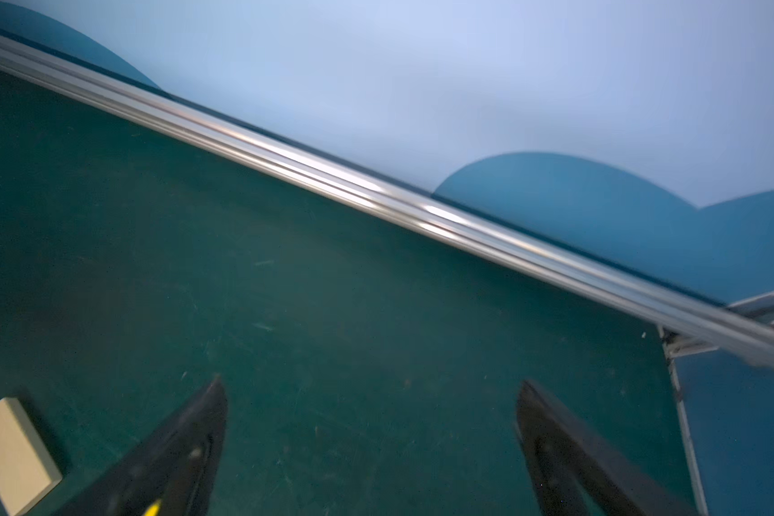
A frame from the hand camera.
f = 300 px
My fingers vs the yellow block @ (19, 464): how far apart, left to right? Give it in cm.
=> 30.6 centimetres left.
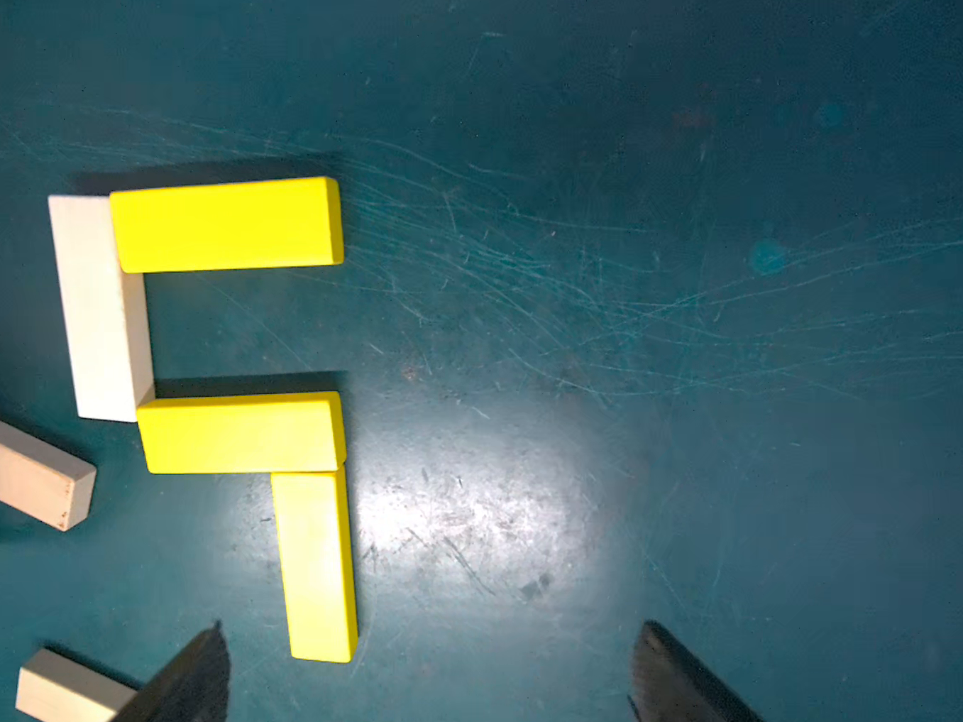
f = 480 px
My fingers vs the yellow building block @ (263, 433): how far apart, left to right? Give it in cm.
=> 6.7 centimetres left.
